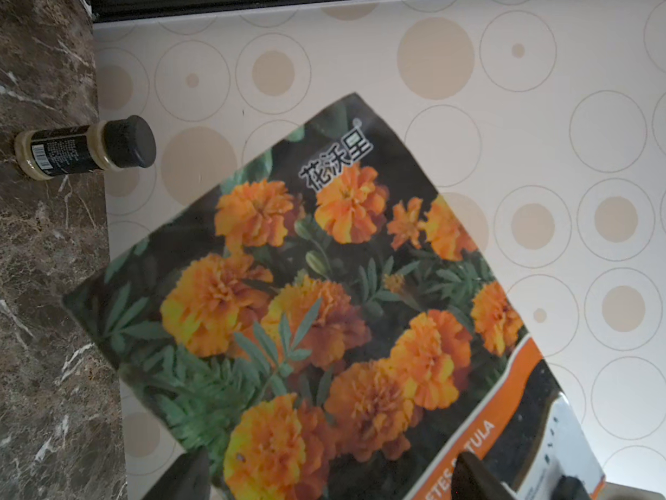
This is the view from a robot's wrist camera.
Prompt: Would a gripper starting at the right edge of the image have less or more risk of hitting the black lid than one at the left edge?
Response: less

Prompt: Suppose scene points in front of the lens get negative z values. Which object's z is the maximum of the two, the marigold packet @ (x=309, y=323) or the black lid?
Response: the marigold packet

Prompt: As a shutter curtain closes across the frame starting from the right, which is hidden last, the marigold packet @ (x=309, y=323) or the black lid?
Response: the black lid

Prompt: Would the black lid need a longer hook than the marigold packet @ (x=309, y=323) to pull it in to the camera?
Response: yes

